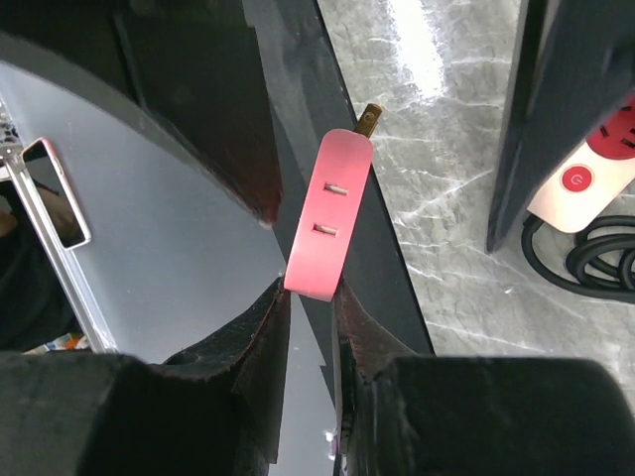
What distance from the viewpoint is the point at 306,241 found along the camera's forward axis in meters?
0.118

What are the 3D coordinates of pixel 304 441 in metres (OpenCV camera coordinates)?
(-0.025, 0.244, 0.459)

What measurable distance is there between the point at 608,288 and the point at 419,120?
172 mm

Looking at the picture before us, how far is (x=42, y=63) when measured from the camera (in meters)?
0.075

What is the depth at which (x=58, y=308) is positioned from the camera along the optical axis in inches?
29.72

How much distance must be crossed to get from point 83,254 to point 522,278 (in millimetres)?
576

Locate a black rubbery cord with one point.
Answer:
[575, 258]

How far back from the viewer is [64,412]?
31 millimetres

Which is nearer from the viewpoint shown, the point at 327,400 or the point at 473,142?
the point at 473,142

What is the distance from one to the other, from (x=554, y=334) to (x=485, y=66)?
202mm

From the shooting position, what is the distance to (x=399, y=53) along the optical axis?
28.5 cm

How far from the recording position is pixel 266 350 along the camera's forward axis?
85 millimetres

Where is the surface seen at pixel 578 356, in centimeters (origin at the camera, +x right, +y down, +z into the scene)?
(18.9, 9.0, 28.8)

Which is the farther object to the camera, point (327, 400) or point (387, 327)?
point (327, 400)

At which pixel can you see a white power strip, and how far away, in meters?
(585, 174), 0.227 meters

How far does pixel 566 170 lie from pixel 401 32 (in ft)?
0.486

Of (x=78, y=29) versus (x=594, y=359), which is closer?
(x=78, y=29)

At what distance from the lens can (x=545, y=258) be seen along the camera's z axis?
279mm

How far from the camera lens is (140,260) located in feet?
1.666
